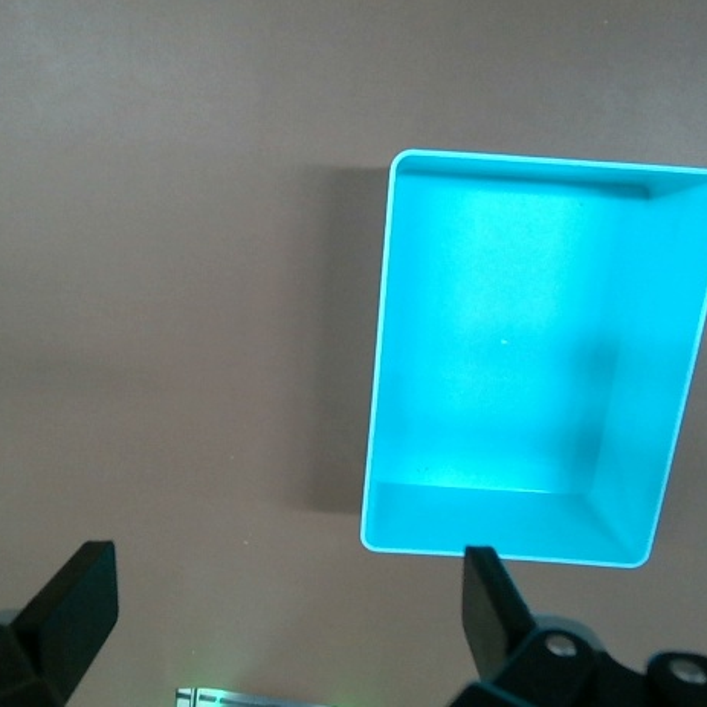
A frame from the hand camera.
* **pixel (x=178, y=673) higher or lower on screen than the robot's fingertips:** Lower.
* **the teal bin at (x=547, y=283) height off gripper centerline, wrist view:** Up: 7 centimetres.
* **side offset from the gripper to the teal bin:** Right: 20 centimetres.
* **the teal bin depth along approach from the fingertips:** 37 centimetres.
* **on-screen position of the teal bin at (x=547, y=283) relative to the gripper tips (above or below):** Above.
